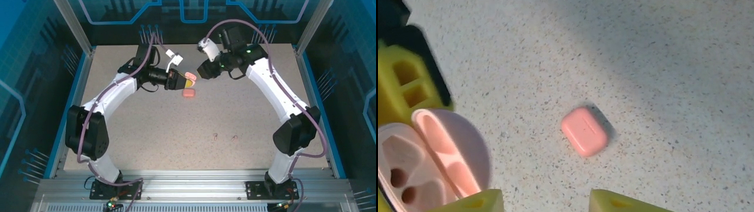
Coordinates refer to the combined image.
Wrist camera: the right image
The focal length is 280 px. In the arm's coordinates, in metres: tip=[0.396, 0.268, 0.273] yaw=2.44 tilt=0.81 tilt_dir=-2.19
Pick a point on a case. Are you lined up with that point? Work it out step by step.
Case: pixel (404, 171)
Going straight down, the gripper lands at: (566, 200)
Gap right in the image ≈ -0.057 m
Gap up in the image ≈ 0.012 m
Image right, in the arm's axes = (cos(yaw), sin(yaw)) = (cos(2.44), sin(2.44)) = (-0.764, 0.645)
Image up, in the arm's axes = (-sin(yaw), cos(yaw)) = (-0.645, -0.764)
Move = gap right · image right + gap up · image up = -0.057 · (-0.764, 0.645) + 0.012 · (-0.645, -0.764) = (0.036, -0.046) m
Target = tip + move = (0.396, 0.268) + (0.036, -0.046) = (0.432, 0.222) m
Length of the move = √(0.036² + (-0.046)²) = 0.058 m
Lined up (within 0.02 m)? 0.058 ≥ 0.02, so no
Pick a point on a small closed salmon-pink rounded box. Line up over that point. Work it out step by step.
Small closed salmon-pink rounded box: pixel (584, 131)
Going straight down, the gripper lands at: (566, 200)
Gap right in the image ≈ 0.027 m
Gap up in the image ≈ 0.080 m
Image right, in the arm's axes = (cos(yaw), sin(yaw)) = (cos(2.44), sin(2.44)) = (-0.764, 0.645)
Image up, in the arm's axes = (-sin(yaw), cos(yaw)) = (-0.645, -0.764)
Move = gap right · image right + gap up · image up = 0.027 · (-0.764, 0.645) + 0.080 · (-0.645, -0.764) = (-0.072, -0.044) m
Target = tip + move = (0.396, 0.268) + (-0.072, -0.044) = (0.324, 0.224) m
Length of the move = √((-0.072)² + (-0.044)²) = 0.084 m
Lined up already (within 0.02 m)? 0.084 ≥ 0.02, so no
